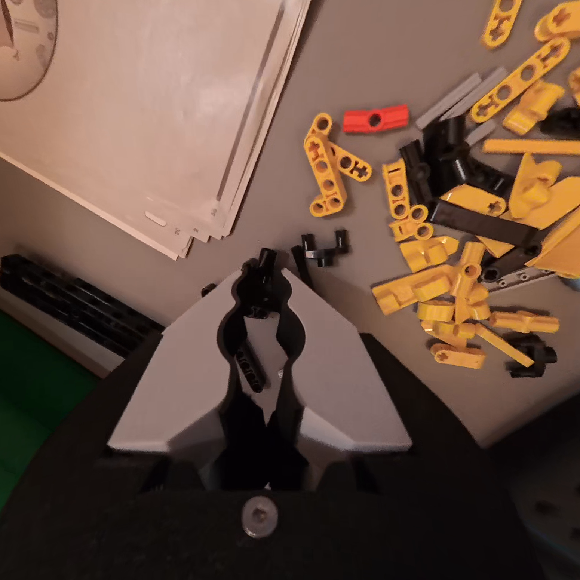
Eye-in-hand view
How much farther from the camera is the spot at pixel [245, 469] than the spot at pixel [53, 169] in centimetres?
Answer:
Approximately 3.1 centimeters.
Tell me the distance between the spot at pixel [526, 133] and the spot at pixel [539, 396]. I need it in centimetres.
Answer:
Approximately 12.4 centimeters.
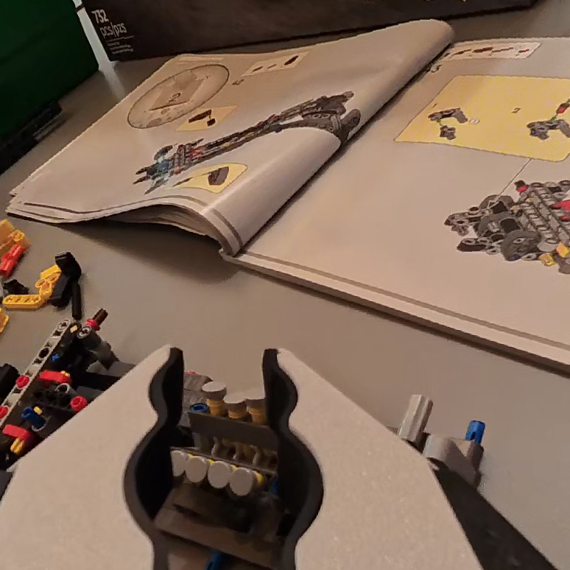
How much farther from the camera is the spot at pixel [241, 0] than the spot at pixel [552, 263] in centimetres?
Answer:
Approximately 26.0 centimeters.
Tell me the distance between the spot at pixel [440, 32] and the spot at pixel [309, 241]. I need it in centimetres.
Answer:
Approximately 16.2 centimeters.
